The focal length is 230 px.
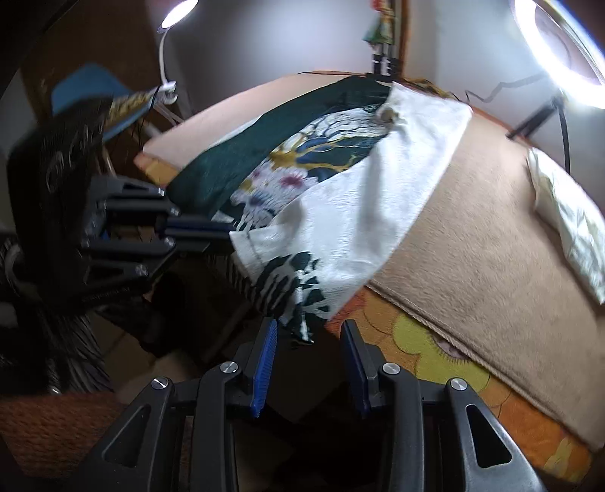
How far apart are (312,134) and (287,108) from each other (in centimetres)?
12.2

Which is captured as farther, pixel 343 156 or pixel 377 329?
pixel 343 156

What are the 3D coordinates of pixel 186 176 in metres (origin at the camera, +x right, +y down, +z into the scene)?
(-0.137, -0.097, 0.238)

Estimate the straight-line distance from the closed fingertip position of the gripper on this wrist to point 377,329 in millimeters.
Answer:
48

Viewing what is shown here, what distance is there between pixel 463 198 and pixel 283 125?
0.250 metres

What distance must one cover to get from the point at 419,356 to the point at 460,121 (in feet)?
1.337

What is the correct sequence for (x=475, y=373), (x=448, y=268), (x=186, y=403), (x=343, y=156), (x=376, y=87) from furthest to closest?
(x=376, y=87)
(x=343, y=156)
(x=448, y=268)
(x=475, y=373)
(x=186, y=403)

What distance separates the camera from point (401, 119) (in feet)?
0.877

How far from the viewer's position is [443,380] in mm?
109

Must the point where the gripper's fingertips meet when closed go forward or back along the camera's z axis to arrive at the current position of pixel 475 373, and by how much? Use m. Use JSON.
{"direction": "back", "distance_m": 0.025}

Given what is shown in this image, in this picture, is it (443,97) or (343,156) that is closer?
(343,156)

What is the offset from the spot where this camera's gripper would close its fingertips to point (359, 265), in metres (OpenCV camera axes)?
(0.036, -0.032, 0.017)

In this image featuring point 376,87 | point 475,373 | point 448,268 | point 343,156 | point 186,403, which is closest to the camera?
point 186,403

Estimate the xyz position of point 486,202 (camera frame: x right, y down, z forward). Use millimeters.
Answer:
(183, -56, 169)

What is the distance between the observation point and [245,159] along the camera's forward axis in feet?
0.802

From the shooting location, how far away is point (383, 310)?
5.59 inches

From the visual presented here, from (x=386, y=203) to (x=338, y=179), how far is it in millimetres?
49

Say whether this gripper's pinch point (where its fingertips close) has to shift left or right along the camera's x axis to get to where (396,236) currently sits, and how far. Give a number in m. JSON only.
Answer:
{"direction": "right", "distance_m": 0.064}

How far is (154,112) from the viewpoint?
0.555 m

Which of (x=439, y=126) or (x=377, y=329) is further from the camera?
(x=439, y=126)

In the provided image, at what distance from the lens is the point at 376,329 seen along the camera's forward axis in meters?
0.136

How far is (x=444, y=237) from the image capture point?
16.1 centimetres

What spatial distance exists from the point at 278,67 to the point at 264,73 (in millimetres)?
95

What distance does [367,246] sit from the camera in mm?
150

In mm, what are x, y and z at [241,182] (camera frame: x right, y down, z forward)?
(-61, -77, 220)

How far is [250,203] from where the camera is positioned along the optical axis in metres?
0.200

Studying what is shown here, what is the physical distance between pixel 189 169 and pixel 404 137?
0.877ft
